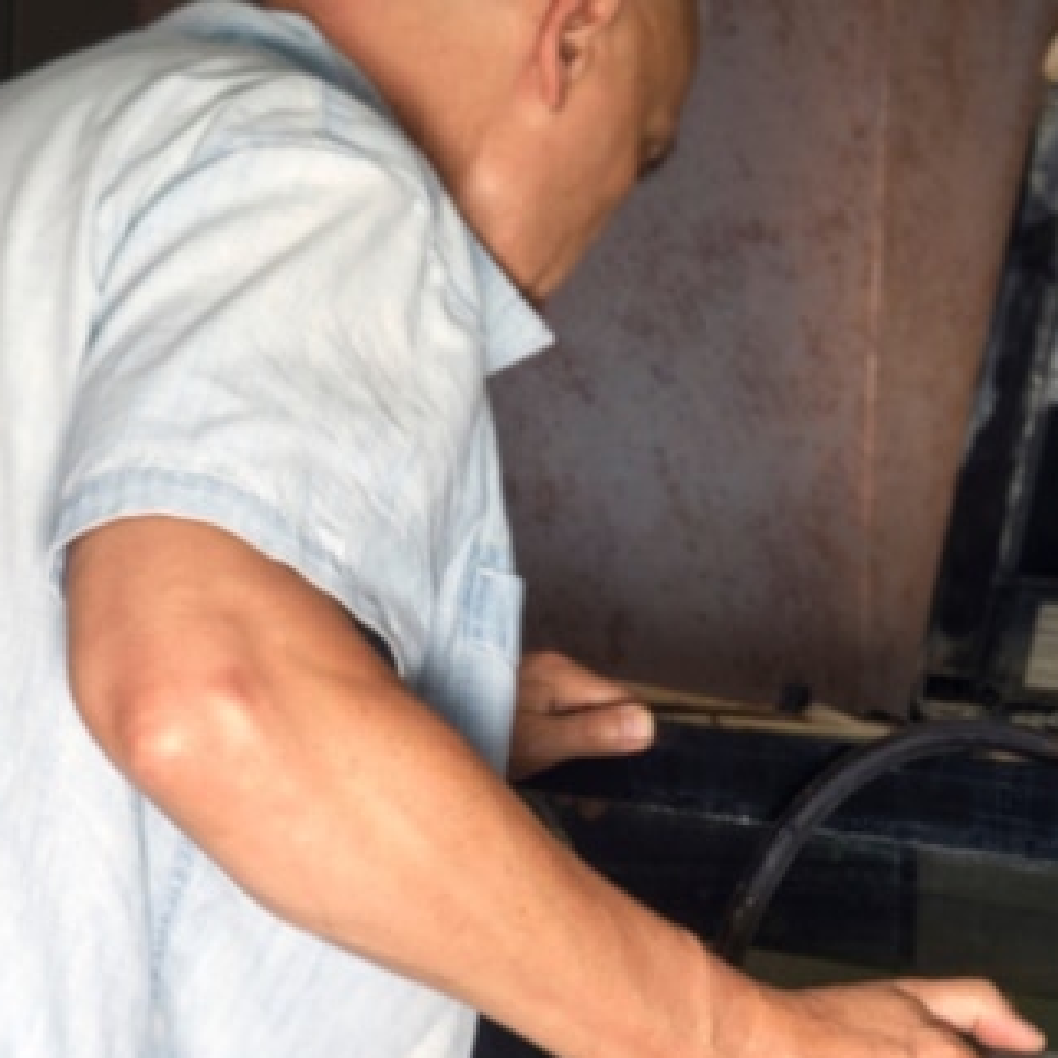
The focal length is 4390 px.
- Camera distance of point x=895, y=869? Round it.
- 2.3 m
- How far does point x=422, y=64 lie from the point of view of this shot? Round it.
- 1.9 m
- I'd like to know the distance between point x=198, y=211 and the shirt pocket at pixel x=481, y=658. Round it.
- 0.3 m
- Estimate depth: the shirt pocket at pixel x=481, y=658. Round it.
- 1.9 m
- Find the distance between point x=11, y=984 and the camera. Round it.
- 1.8 m
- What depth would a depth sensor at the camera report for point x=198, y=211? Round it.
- 1.7 m
